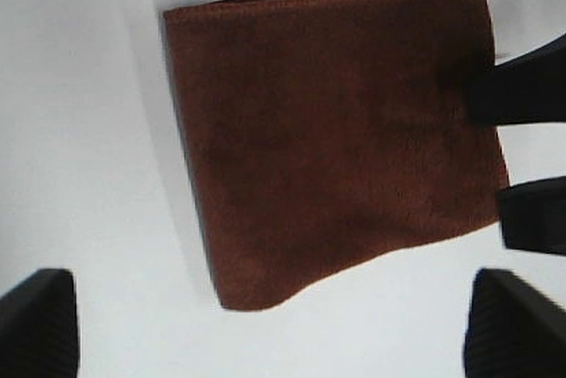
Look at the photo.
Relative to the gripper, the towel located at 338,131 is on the right.
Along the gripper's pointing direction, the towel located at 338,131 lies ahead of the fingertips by 18.2 cm.
